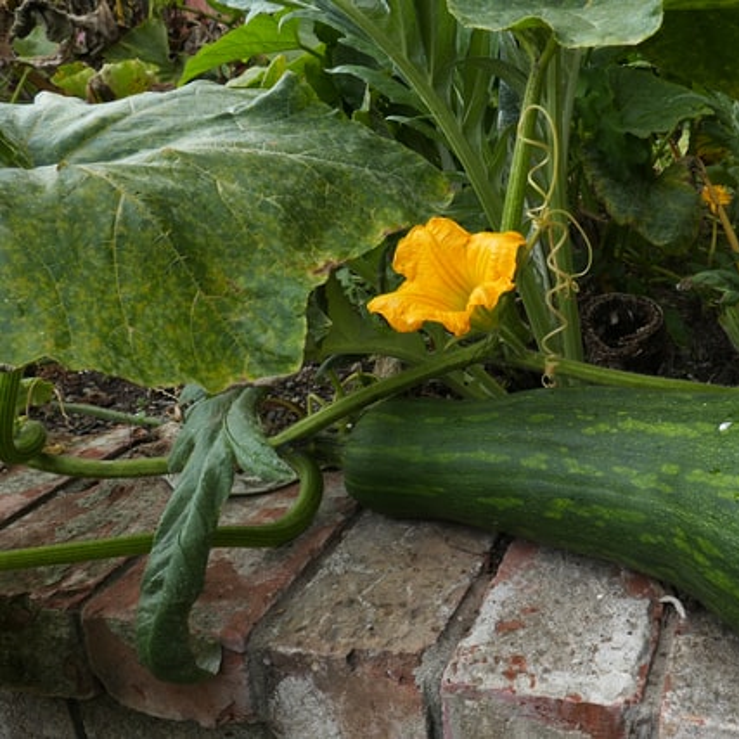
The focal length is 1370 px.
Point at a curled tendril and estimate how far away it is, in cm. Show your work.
Position in the image: (552, 234)
Edge pixels: (539, 106), (549, 383)
Apparent span = √((549 - 539)² + (383 - 106)²) = 277 px
True span ≈ 15.2 cm
Distance from the camera = focal length × true span / apparent span = 1370 × 15.2 / 277 = 75.2 cm
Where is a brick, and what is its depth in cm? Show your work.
Position in the image: (212, 613)
Edge pixels: (118, 700), (343, 492)
Apparent span = √((343 - 118)² + (700 - 492)²) = 306 px
True span ≈ 16.3 cm
Distance from the camera = focal length × true span / apparent span = 1370 × 16.3 / 306 = 73.0 cm
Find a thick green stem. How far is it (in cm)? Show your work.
Position in the image: (518, 199)
Edge pixels: (532, 334), (549, 40)
Apparent span = √((549 - 532)² + (334 - 40)²) = 294 px
True span ≈ 15.2 cm
Distance from the camera = focal length × true span / apparent span = 1370 × 15.2 / 294 = 70.8 cm
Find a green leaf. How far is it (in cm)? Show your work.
Position in the image: (187, 547)
Edge pixels: (163, 679), (212, 398)
Apparent span = √((212 - 163)² + (679 - 398)²) = 285 px
True span ≈ 13.8 cm
Distance from the camera = focal length × true span / apparent span = 1370 × 13.8 / 285 = 66.3 cm
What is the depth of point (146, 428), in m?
0.922
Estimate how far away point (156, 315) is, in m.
0.622
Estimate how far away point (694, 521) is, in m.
0.655
